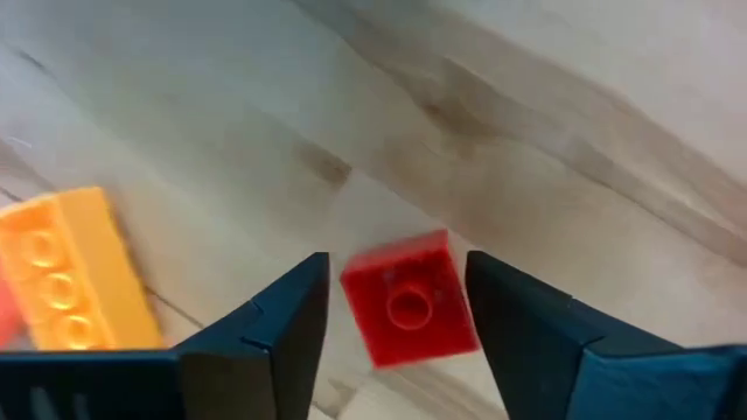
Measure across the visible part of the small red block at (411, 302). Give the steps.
True size ≈ 3.2 cm
Opposite edges: (355, 318), (461, 289)
Size in pixels = √((461 − 355)² + (318 − 289)²) = 110 px
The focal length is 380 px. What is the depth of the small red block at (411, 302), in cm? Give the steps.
Depth = focal length × true size / size in pixels = 380 × 3.2 / 110 = 11.1 cm
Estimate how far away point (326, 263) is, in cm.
9.8
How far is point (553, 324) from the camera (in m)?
0.066
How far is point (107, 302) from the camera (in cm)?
13.3
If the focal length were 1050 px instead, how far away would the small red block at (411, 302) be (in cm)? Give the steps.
Depth = focal length × true size / size in pixels = 1050 × 3.2 / 110 = 30.5 cm
